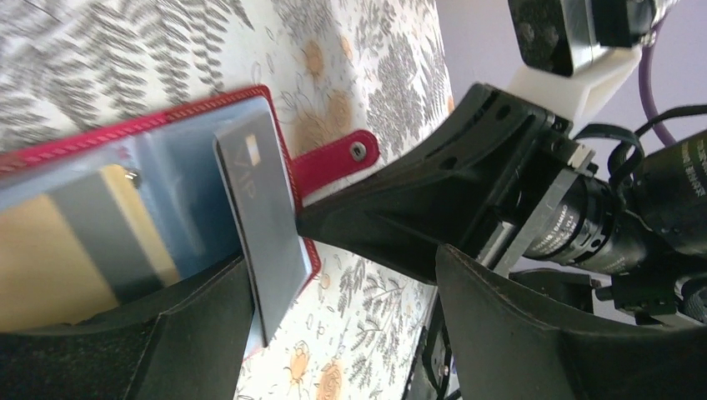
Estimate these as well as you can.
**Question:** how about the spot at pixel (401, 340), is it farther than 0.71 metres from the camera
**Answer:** no

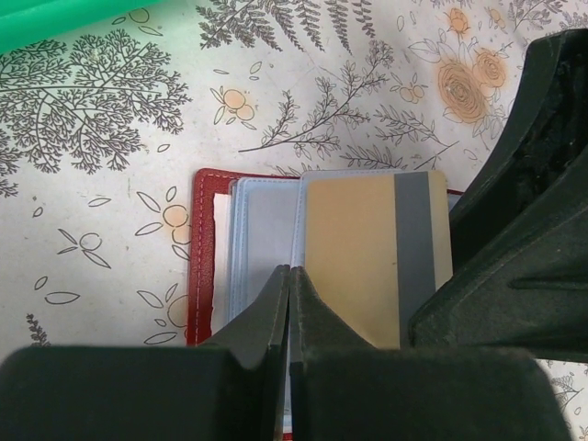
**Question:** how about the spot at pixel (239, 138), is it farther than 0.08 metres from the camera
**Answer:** yes

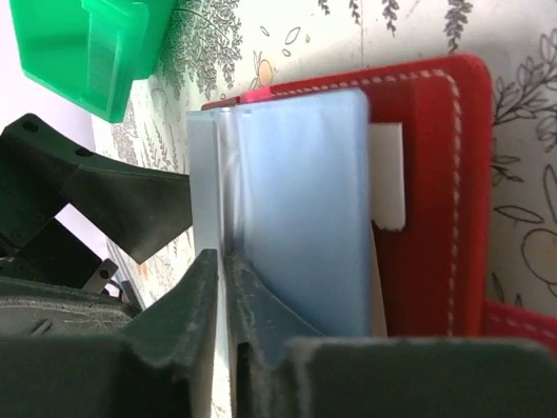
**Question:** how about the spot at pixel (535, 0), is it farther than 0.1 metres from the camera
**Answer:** no

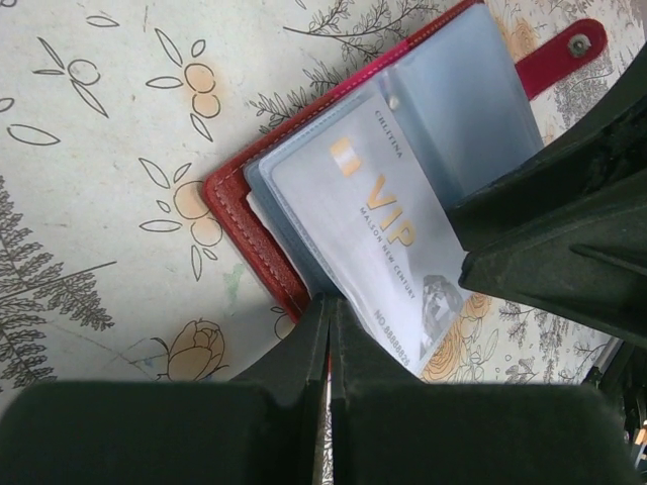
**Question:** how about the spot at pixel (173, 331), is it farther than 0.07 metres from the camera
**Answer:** yes

